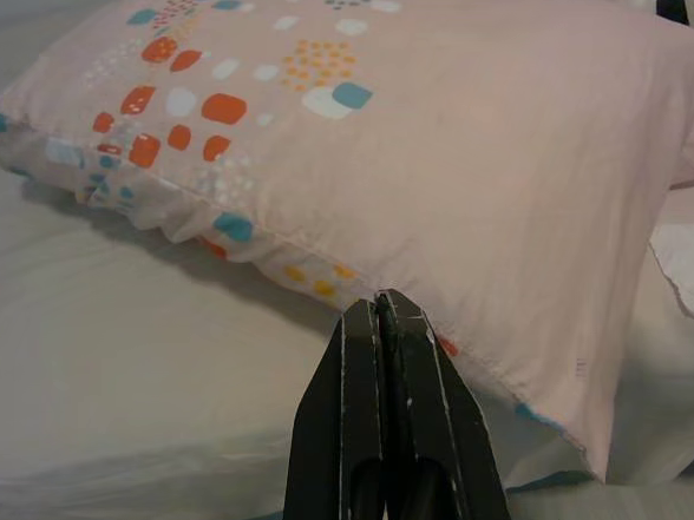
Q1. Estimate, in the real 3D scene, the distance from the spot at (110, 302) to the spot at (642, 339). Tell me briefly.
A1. It's about 0.467 m.

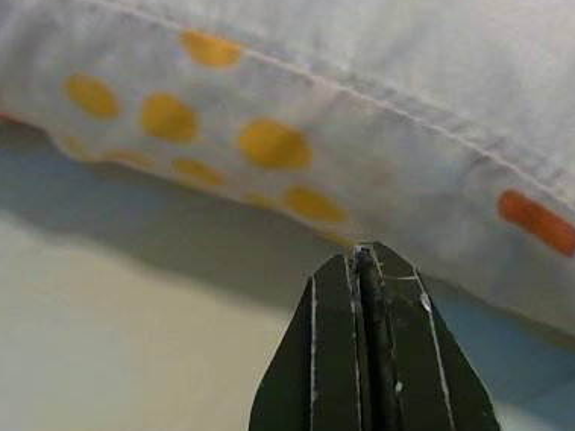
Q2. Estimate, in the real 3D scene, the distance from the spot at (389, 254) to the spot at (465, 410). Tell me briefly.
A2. It's about 0.033 m.

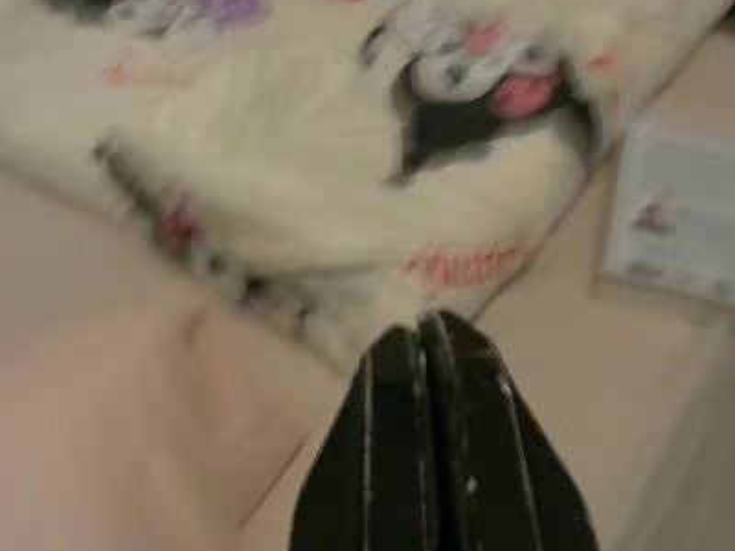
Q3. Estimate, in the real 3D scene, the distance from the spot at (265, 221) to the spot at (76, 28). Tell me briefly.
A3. It's about 0.429 m.

